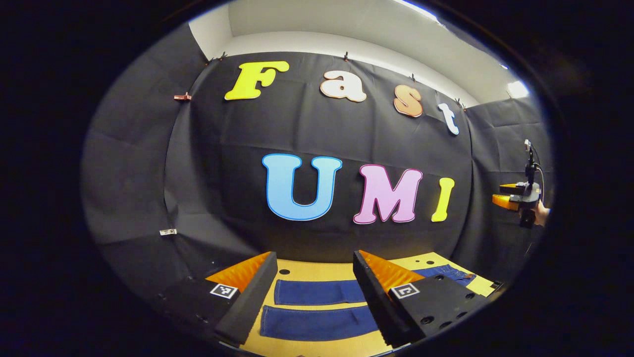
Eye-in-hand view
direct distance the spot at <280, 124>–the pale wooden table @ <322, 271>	76.9 centimeters
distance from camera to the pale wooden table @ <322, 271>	64.8 centimeters
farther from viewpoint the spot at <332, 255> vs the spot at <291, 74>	The spot at <332, 255>
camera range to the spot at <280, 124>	58.9 centimeters
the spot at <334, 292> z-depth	48.1 centimeters
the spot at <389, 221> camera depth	68.9 centimeters
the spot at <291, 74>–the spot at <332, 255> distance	99.7 centimeters
